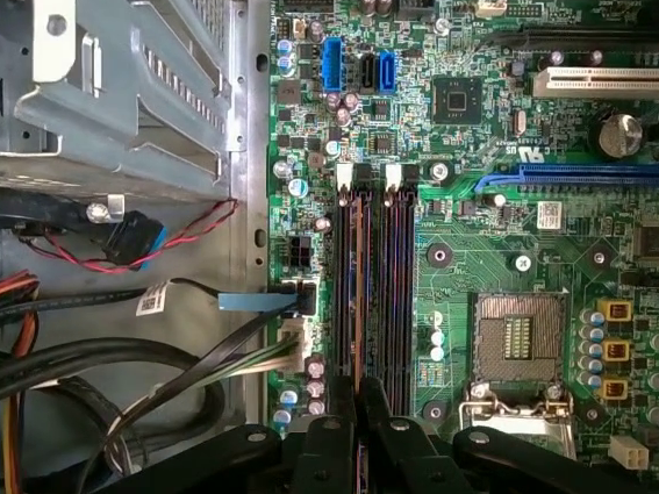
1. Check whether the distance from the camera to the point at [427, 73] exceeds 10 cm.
yes
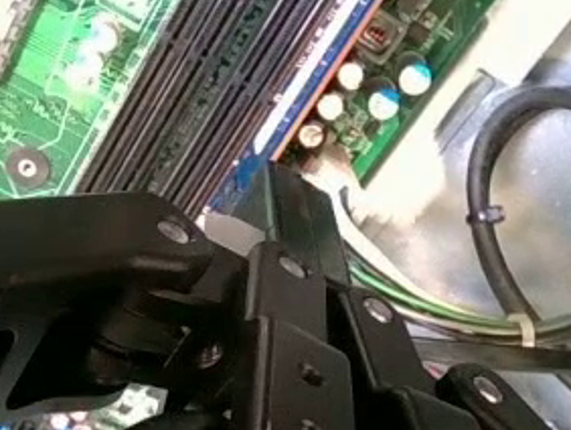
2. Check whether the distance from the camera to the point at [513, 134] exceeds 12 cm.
yes
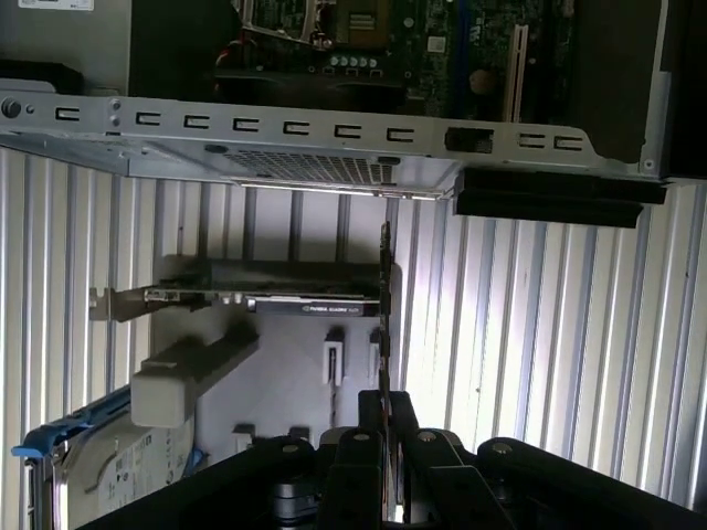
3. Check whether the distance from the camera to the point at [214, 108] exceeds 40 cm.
no
